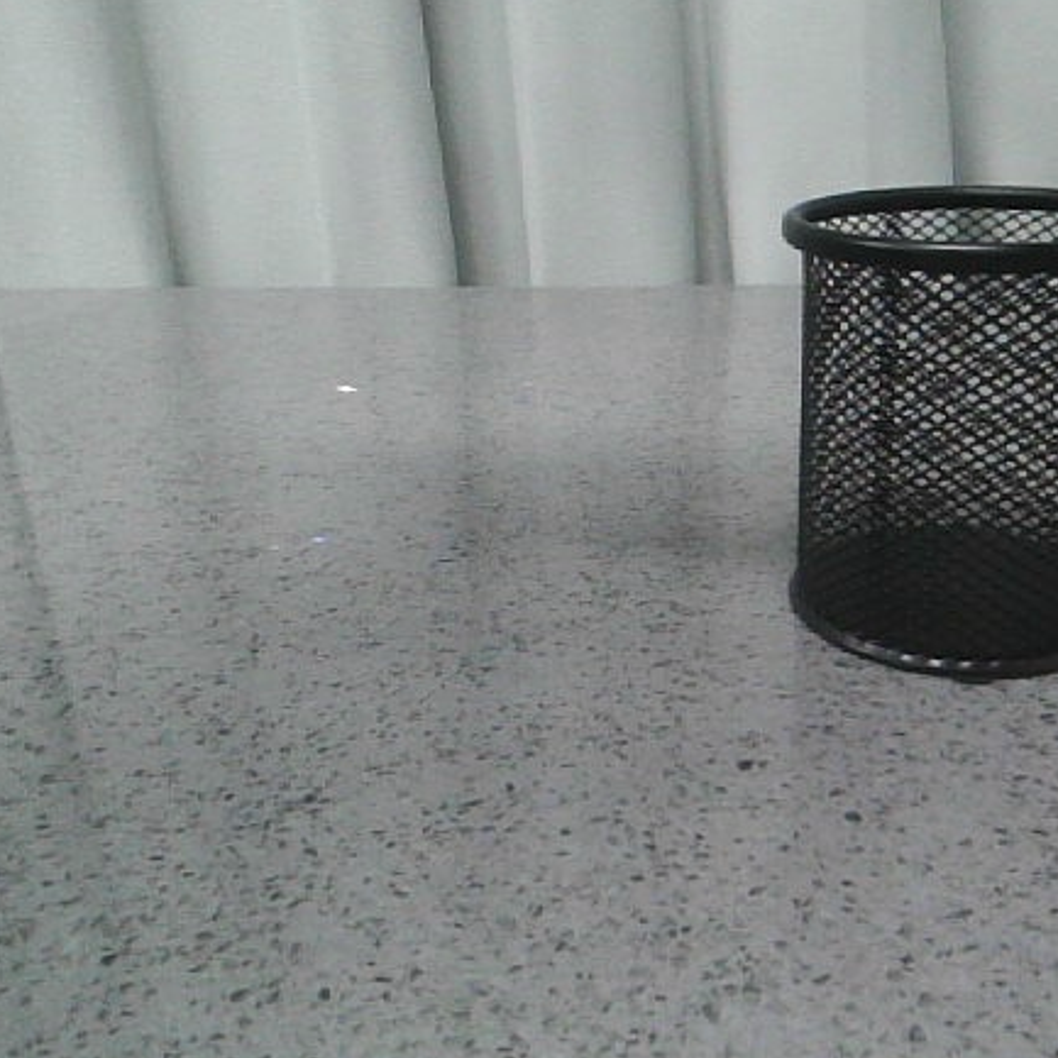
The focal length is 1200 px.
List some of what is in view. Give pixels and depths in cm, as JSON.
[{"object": "grey pleated curtain", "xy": [62, 138], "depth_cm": 63.7}, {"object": "black mesh pen cup", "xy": [981, 360], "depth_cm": 24.3}]
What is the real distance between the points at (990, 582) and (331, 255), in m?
0.517
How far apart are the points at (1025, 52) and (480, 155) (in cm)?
31.1
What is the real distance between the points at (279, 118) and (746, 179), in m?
0.269
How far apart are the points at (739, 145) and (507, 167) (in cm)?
13.4
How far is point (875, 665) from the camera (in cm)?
27.5
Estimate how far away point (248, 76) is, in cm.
67.4
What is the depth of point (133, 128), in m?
0.650
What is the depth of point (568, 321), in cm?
68.0
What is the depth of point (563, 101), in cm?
63.1
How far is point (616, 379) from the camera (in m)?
0.694
